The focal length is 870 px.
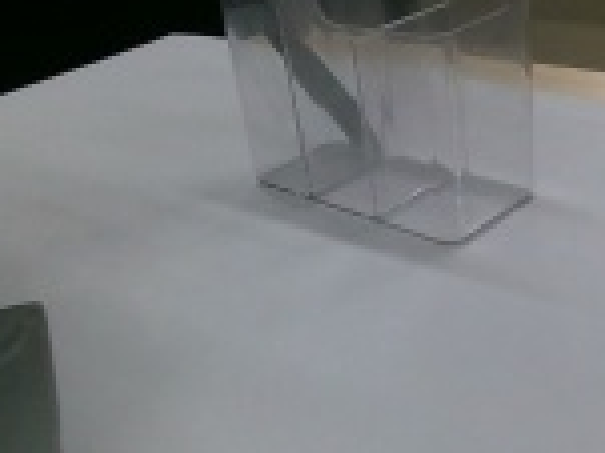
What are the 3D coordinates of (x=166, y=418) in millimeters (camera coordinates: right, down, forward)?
(-41, 60, 274)

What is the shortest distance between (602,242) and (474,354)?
8.6 centimetres

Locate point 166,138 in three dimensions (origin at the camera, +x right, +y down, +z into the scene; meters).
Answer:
(-0.075, -0.049, 0.506)

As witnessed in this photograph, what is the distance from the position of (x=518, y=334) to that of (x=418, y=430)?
56mm

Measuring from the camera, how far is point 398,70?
321mm

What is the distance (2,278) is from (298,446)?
0.18 meters

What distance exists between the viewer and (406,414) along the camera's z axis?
256 mm

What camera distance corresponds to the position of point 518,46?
1.089 feet

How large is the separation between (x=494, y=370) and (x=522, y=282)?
54 mm

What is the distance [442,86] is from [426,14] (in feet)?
0.21

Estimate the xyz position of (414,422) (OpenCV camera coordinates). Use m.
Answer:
(0.033, 0.058, 0.251)

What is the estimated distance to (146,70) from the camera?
64.8 cm

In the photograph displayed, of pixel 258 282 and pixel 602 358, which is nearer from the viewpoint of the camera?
pixel 602 358

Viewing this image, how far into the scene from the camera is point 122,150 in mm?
499

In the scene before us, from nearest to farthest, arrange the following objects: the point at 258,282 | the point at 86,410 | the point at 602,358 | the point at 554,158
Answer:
1. the point at 602,358
2. the point at 86,410
3. the point at 258,282
4. the point at 554,158

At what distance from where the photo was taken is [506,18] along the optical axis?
322mm

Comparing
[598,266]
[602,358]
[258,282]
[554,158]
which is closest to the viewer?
[602,358]

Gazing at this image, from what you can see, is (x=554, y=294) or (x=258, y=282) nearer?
(x=554, y=294)

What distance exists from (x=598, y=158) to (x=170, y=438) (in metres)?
0.24

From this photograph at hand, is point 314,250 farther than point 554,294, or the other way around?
point 314,250

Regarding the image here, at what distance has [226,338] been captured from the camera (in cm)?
30.9

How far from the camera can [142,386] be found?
29.3cm

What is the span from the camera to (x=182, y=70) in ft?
2.08
